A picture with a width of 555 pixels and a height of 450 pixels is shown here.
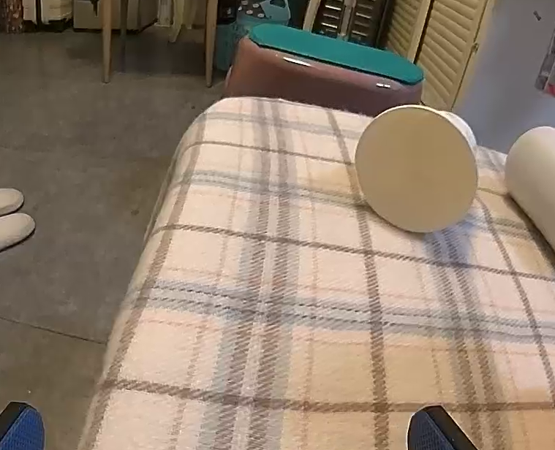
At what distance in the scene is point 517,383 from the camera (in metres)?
0.18

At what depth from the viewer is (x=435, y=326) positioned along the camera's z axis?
19.8cm

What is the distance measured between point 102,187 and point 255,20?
3.373 ft

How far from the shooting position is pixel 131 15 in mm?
2153

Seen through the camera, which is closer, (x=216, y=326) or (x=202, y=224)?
(x=216, y=326)

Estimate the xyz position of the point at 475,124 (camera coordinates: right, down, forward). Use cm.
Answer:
(58.3, -30.5, 121.2)

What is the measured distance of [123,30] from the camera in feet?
6.35

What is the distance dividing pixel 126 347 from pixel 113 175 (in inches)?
42.08

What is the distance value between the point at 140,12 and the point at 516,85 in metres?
1.96

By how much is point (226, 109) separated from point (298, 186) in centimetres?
11.3

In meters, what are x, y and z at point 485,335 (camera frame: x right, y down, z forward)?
(0.104, 0.051, 0.200)

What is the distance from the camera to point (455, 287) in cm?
22.4

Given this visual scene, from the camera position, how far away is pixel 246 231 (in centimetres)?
22.6

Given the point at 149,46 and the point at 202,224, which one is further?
the point at 149,46

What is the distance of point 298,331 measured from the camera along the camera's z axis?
0.18m

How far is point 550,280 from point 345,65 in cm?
53.0

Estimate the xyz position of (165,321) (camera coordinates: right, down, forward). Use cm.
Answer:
(-4.4, 3.8, 17.0)

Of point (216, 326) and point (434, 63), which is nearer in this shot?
point (216, 326)

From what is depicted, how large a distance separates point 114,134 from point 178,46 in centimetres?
103.8

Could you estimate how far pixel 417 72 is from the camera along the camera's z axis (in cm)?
74.8

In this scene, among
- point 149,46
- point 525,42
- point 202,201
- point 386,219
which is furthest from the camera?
point 149,46

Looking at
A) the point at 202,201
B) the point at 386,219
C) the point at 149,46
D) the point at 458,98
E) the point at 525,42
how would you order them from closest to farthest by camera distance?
the point at 202,201
the point at 386,219
the point at 525,42
the point at 458,98
the point at 149,46

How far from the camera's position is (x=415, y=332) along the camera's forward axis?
193 millimetres
